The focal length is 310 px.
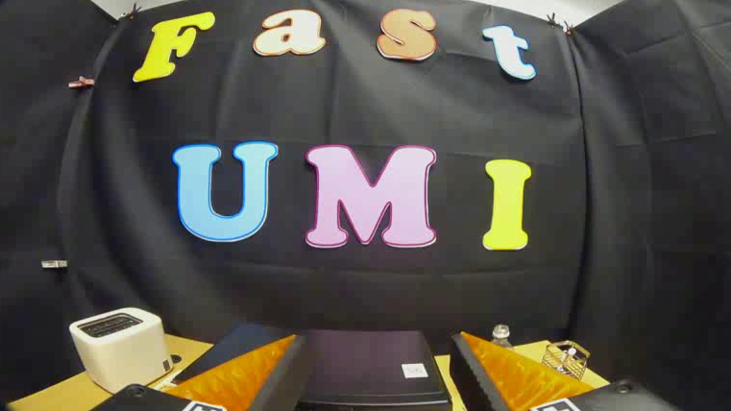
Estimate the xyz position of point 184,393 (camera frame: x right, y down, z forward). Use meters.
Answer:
(-0.066, 0.076, 0.078)

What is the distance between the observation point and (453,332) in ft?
2.82

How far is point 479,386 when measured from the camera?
0.296ft

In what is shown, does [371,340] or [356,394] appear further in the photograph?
[371,340]

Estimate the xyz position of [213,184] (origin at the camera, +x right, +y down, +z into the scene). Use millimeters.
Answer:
(-444, -70, 844)

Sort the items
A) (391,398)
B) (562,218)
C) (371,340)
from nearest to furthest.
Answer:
(391,398)
(371,340)
(562,218)

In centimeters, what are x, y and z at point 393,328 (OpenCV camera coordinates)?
(7.8, 40.9, 84.3)

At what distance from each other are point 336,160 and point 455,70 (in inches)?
21.60

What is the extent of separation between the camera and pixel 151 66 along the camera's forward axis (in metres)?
0.86

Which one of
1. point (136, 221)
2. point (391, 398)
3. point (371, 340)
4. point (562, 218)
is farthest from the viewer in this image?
point (562, 218)

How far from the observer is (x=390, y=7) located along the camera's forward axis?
0.95 m

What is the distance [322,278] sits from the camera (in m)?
0.84

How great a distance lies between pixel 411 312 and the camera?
33.56 inches

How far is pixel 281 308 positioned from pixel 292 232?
250 millimetres

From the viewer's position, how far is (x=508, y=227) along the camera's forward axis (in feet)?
2.99

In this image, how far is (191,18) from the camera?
2.914ft

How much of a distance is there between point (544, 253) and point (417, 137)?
609 millimetres

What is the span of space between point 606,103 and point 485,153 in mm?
605

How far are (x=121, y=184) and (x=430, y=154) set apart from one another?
100.5 centimetres

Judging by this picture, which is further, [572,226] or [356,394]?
[572,226]

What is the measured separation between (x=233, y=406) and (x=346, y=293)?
0.79 meters

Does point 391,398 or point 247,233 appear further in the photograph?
point 247,233

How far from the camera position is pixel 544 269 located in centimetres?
91.8
